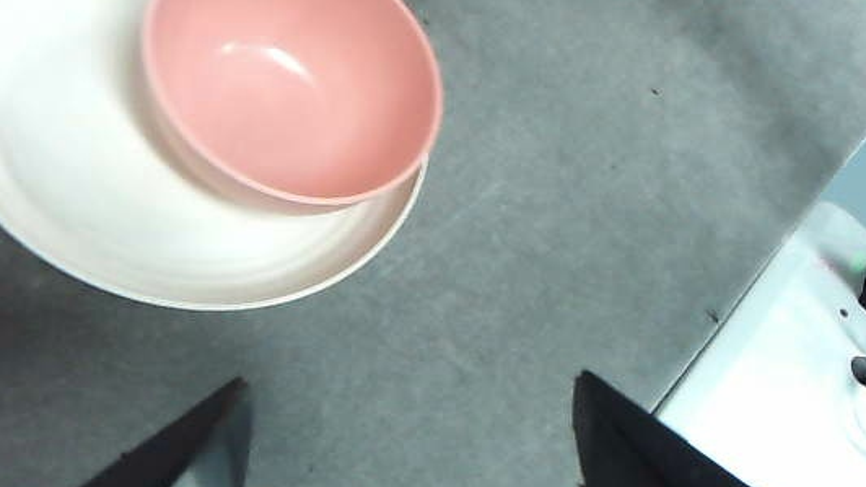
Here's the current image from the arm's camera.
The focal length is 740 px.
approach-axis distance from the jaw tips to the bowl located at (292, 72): 25.3 centimeters
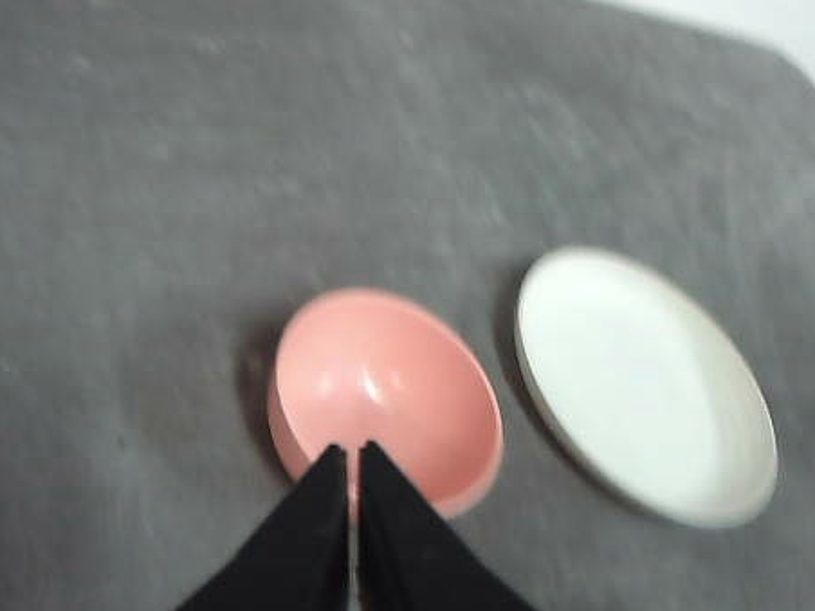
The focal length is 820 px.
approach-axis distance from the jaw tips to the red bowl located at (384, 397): 28.8 centimeters
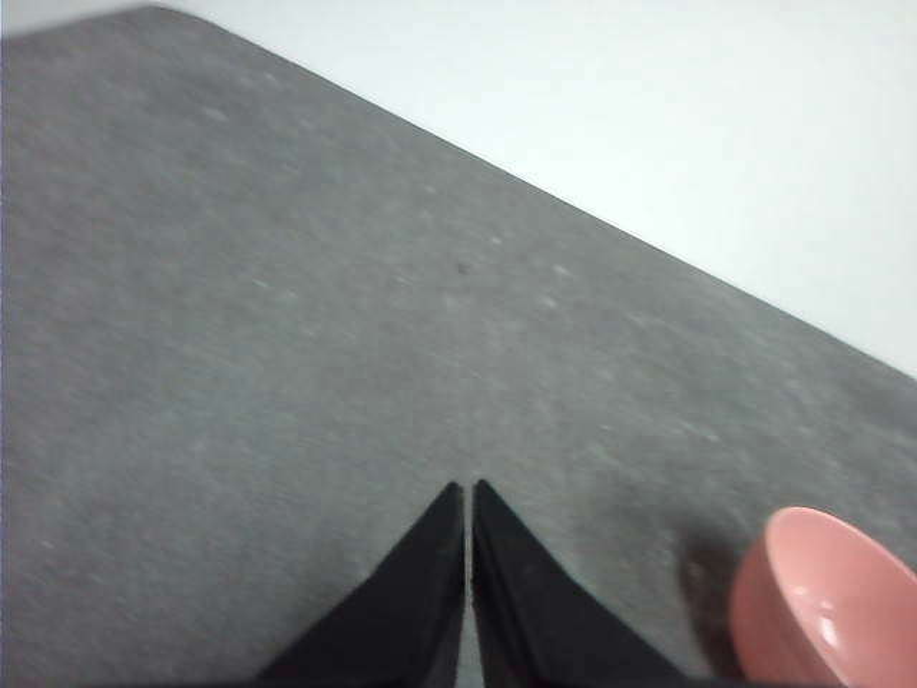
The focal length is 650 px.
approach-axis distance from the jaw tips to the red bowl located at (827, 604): 15.7 centimeters
